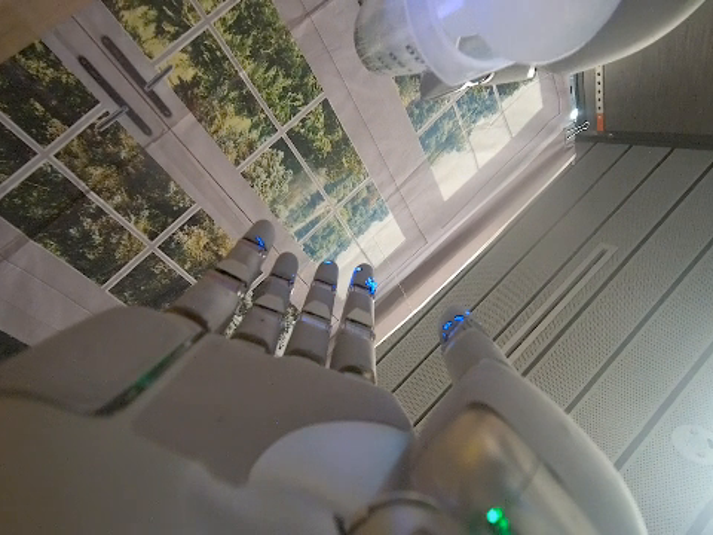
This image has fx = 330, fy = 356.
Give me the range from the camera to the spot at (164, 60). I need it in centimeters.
56 centimeters
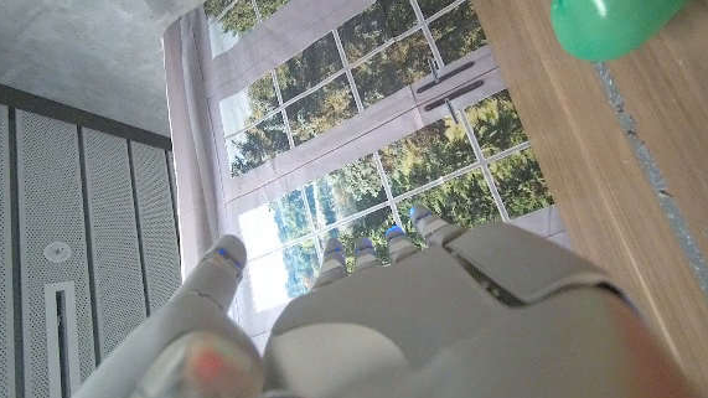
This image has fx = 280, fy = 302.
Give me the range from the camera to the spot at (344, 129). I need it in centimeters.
67 centimeters
